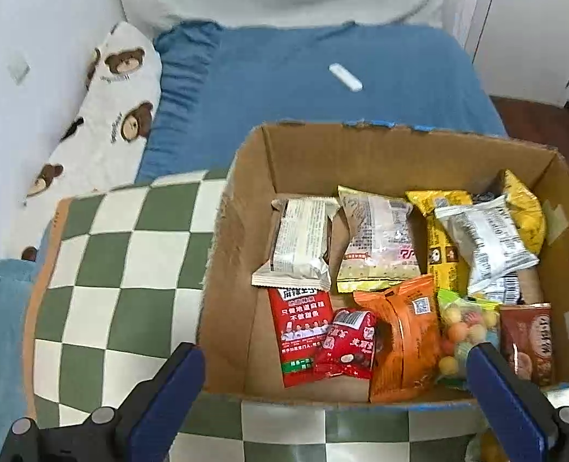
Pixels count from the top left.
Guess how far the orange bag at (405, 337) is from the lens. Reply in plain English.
The orange bag at (405, 337) lies at roughly 9.9 inches from the camera.
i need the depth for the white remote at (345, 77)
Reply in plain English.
The camera's distance to the white remote at (345, 77) comes out to 41.0 inches.
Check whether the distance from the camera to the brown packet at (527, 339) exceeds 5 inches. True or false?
True.
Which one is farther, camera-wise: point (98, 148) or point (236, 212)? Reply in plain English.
Checking point (98, 148) against point (236, 212), the farther from the camera turns out to be point (98, 148).
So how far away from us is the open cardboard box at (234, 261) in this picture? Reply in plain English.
Along the camera's viewing axis, the open cardboard box at (234, 261) is 10.9 inches out.
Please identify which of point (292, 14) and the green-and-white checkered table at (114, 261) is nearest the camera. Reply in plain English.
Of the two, point (292, 14) and the green-and-white checkered table at (114, 261), the one nearest the camera is the green-and-white checkered table at (114, 261).
